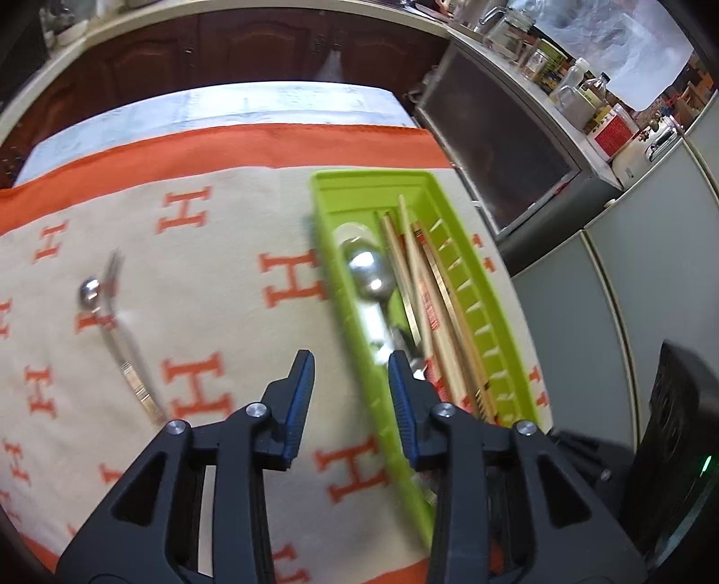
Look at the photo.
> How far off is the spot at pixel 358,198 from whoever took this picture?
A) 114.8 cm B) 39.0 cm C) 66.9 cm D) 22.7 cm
D) 22.7 cm
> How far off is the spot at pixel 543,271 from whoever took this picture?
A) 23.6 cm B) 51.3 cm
B) 51.3 cm
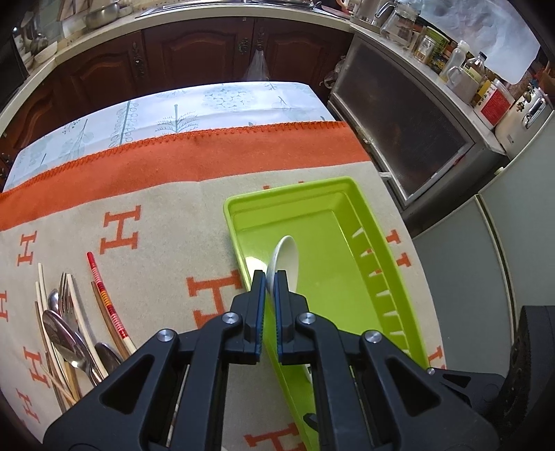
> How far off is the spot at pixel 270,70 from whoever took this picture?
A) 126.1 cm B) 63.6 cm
B) 63.6 cm
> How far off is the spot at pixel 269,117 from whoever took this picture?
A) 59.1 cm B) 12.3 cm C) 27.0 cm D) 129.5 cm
C) 27.0 cm
